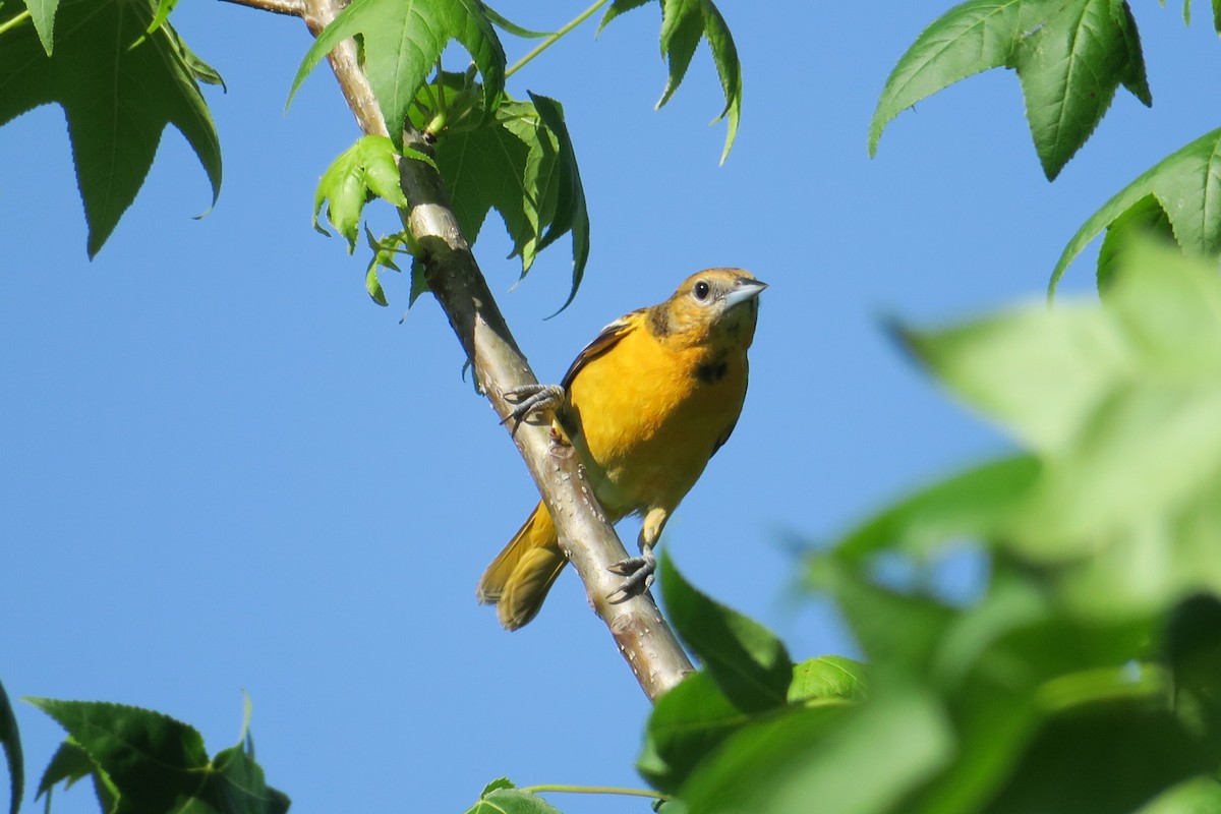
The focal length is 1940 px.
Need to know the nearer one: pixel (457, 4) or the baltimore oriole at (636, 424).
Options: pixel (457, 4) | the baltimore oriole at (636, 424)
pixel (457, 4)
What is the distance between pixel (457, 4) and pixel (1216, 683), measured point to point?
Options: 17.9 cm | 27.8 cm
27.8 cm
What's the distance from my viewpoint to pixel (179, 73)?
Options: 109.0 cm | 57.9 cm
57.9 cm
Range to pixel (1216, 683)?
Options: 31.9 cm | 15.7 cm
31.9 cm
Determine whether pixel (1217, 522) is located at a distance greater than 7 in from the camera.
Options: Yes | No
Yes
